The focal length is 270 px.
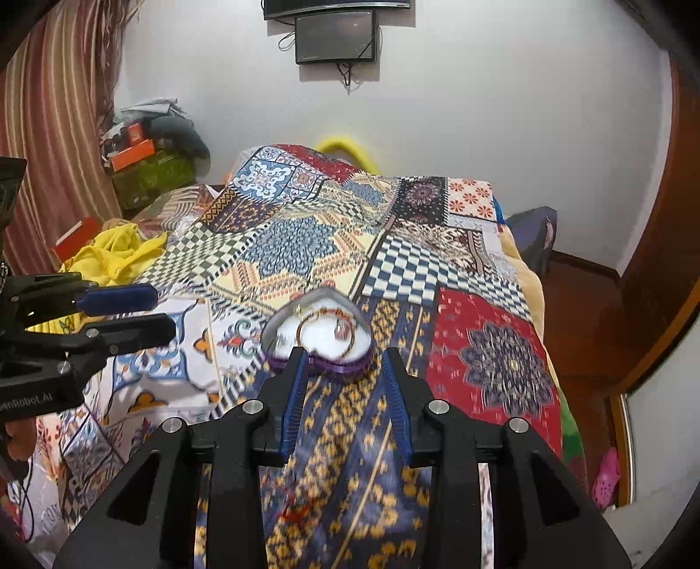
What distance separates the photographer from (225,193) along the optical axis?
1.799 ft

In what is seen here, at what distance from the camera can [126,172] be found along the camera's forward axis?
1123mm

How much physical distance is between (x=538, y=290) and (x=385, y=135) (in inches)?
44.94

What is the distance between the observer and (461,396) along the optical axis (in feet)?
0.671

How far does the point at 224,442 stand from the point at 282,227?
14.58 inches

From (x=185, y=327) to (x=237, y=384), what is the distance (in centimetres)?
8.9

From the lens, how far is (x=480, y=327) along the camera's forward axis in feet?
0.868

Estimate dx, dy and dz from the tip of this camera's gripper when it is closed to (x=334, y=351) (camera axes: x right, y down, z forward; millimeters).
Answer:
(-7, 17, 101)

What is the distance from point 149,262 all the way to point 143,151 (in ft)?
3.754

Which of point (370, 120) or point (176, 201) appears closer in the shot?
point (176, 201)

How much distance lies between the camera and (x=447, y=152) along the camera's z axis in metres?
1.186

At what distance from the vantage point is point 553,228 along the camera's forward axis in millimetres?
1012

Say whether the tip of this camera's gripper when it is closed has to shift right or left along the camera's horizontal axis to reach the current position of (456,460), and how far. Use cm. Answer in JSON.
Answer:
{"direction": "right", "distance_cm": 2.8}

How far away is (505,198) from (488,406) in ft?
4.729

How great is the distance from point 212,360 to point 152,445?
0.199m

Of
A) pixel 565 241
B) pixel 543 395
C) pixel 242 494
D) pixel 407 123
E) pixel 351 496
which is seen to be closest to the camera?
pixel 242 494

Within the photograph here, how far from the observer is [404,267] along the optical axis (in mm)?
345

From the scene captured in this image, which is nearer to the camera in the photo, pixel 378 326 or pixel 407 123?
pixel 378 326

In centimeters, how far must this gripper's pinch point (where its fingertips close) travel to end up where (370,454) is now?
9.5

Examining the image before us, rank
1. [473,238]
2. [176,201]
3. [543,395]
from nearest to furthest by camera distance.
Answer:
[543,395] < [473,238] < [176,201]

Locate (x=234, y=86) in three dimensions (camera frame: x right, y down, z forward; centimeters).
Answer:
(-62.0, -118.4, 115.5)

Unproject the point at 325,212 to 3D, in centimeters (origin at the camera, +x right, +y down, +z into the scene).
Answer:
(-2.6, -12.8, 43.5)

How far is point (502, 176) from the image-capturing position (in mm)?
1169

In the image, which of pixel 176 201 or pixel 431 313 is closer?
pixel 431 313

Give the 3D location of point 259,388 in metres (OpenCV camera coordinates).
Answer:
(-0.074, 0.088, 0.225)

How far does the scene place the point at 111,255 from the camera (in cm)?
49.9

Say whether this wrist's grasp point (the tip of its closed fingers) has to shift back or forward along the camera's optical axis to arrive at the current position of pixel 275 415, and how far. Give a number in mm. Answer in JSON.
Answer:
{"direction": "back", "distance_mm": 53}
